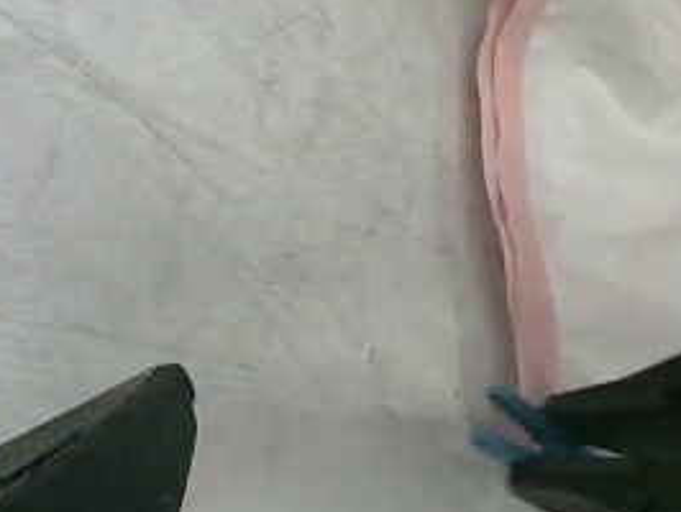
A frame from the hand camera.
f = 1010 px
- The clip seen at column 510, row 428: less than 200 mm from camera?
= no
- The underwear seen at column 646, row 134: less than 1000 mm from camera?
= yes
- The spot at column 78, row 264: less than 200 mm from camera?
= no
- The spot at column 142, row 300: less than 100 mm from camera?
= no
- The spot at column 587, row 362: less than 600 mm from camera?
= yes
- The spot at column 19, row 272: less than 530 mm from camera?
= yes
